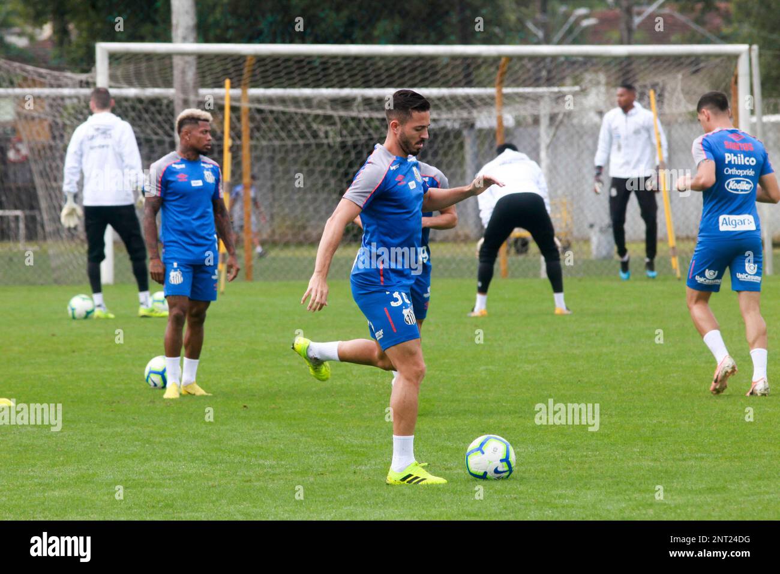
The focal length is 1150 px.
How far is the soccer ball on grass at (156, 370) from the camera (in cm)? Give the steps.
Edge pixels: (156, 356), (156, 389)
True size ≈ 25.6 cm
Size in pixels = 389 - 356 = 33 px
Depth = focal length × true size / size in pixels = 1150 × 25.6 / 33 = 892.1 cm
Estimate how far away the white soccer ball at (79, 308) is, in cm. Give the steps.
Edge pixels: (67, 308), (94, 308)
True size ≈ 33.1 cm
Size in pixels = 94 - 67 = 27 px
Depth = focal length × true size / size in pixels = 1150 × 33.1 / 27 = 1409.8 cm
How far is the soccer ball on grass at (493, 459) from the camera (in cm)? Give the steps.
Edge pixels: (465, 456), (515, 457)
True size ≈ 25.4 cm
Size in pixels = √((515 - 465)² + (457 - 456)²) = 50 px
Depth = focal length × true size / size in pixels = 1150 × 25.4 / 50 = 584.2 cm
